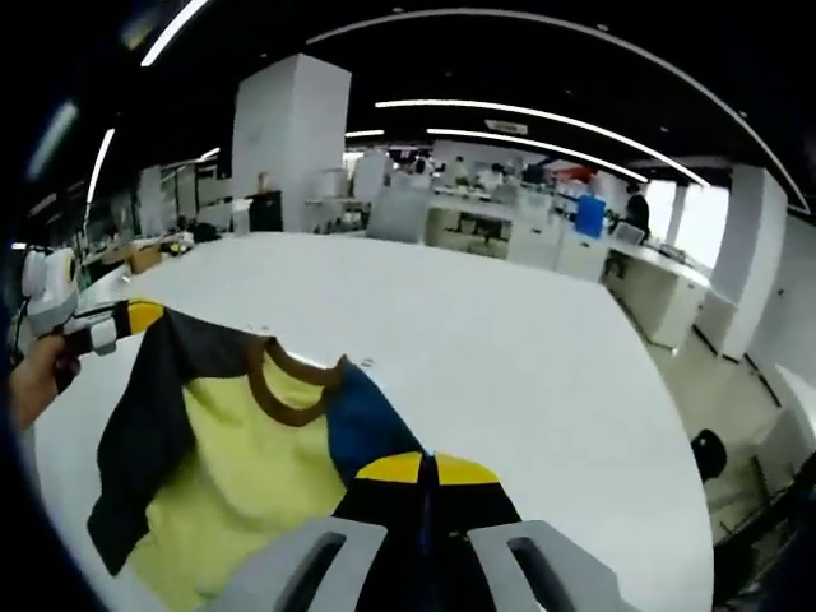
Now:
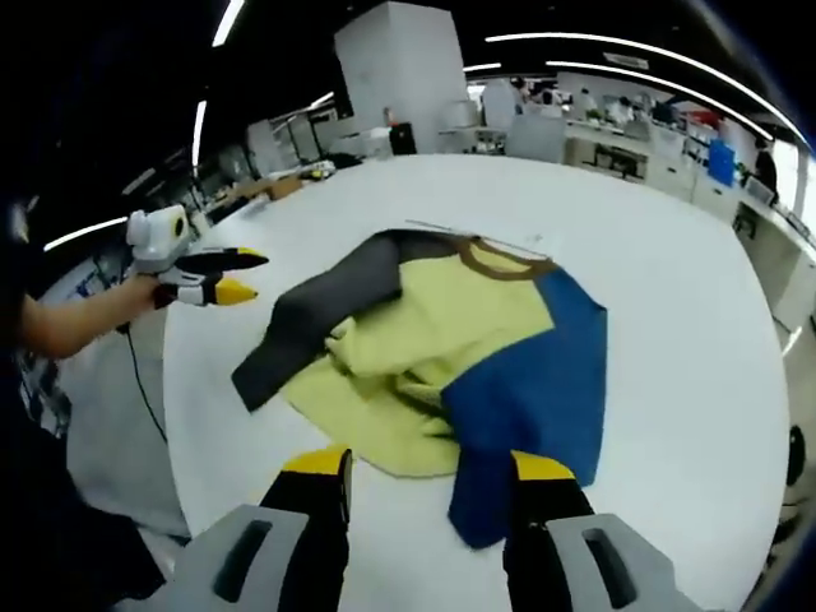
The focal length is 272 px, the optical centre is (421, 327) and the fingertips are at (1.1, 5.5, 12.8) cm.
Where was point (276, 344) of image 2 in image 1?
[110, 504]
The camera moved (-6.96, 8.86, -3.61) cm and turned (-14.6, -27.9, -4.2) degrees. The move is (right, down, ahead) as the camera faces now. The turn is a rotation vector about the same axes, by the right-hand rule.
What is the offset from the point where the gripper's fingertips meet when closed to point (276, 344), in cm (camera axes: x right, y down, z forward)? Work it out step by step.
Match in image 1: (110, 504)
Lens distortion: too large to triangulate
Depth: about 30.3 cm
Right of the camera: about -18.1 cm
Down from the camera: about 2.2 cm
From the fingertips = (right, down, depth) - fingertips = (-18.1, 2.2, 30.3) - (1.1, 5.5, 12.8) = (-19.2, -3.3, 17.5) cm
Would the fingertips close on that exact spot? no
